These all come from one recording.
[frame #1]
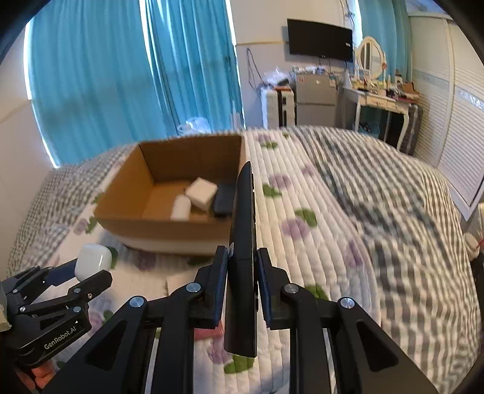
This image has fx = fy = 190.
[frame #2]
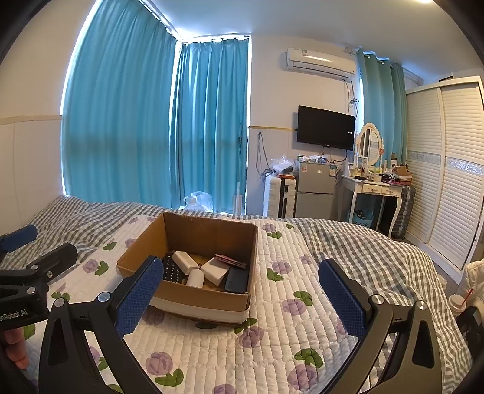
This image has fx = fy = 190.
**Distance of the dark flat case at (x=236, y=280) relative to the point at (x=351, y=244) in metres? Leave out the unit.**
0.331

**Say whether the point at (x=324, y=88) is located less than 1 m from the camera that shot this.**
nope

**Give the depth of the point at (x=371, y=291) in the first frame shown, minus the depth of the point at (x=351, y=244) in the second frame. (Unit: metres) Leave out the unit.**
-0.291

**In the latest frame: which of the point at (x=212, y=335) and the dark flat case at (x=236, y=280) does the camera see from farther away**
dark flat case at (x=236, y=280)

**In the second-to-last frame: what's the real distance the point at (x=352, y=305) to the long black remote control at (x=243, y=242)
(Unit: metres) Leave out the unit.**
0.075

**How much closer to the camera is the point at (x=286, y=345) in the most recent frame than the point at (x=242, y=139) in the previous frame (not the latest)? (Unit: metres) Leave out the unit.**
0.085

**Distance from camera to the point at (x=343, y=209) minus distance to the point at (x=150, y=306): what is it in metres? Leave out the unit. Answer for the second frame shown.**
1.748

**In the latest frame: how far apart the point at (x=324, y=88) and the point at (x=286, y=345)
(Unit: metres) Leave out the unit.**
2.441

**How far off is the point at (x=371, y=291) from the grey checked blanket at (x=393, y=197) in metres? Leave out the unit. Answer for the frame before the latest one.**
0.197

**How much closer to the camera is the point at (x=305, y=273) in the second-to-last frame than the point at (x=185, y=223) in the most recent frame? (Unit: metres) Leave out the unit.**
0.184

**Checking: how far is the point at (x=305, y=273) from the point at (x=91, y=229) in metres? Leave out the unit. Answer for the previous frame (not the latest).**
0.412

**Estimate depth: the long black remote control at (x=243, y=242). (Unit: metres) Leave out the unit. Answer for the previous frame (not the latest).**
0.116

